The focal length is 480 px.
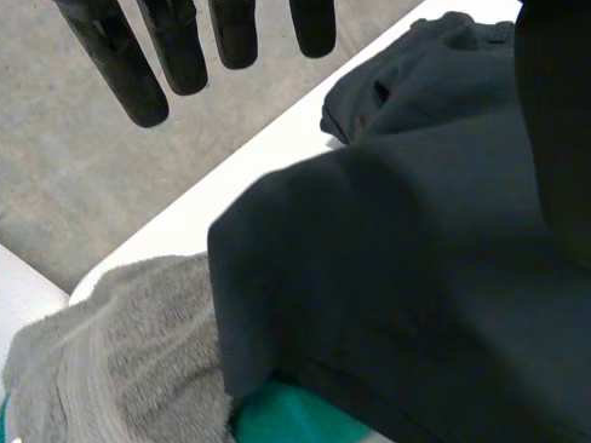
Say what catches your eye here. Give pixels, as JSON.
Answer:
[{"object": "grey towel", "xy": [116, 381]}]

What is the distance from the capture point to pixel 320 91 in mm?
703

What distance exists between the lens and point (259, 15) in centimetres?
66.2

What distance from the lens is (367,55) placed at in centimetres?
70.0

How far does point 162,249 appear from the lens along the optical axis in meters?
0.624
